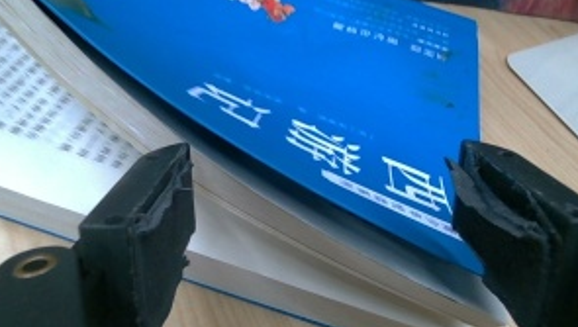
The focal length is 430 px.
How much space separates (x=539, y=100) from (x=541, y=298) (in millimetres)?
208

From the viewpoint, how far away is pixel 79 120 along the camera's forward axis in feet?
0.523

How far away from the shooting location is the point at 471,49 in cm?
21.6

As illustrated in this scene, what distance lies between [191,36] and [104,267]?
0.417 feet

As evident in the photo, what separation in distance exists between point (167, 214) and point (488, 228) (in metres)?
0.060

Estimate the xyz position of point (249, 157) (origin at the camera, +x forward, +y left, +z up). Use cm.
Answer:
(13.7, 1.2, 0.2)

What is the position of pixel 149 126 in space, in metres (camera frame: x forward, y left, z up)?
(0.129, 0.042, 0.011)

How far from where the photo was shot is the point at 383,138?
0.160 meters

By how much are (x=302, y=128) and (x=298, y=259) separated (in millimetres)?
46

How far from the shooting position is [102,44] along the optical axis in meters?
0.146

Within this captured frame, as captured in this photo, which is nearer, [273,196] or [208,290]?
[273,196]

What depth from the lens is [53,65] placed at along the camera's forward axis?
12.8cm

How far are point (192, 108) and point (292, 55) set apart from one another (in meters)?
0.055

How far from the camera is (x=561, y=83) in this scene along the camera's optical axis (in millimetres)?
250

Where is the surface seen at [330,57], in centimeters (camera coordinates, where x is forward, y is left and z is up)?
(18.4, -1.8, 4.6)

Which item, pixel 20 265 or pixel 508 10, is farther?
pixel 508 10

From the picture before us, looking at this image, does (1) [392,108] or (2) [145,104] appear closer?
(2) [145,104]

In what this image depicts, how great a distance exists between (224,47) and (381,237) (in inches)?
3.83

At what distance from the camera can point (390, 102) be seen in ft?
0.574

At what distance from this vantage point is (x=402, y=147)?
160 millimetres

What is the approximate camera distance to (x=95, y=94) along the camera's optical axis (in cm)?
12.9

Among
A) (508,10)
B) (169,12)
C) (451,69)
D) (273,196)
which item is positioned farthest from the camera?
(508,10)

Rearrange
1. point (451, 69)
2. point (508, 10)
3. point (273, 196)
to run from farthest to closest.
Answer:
point (508, 10) > point (451, 69) > point (273, 196)
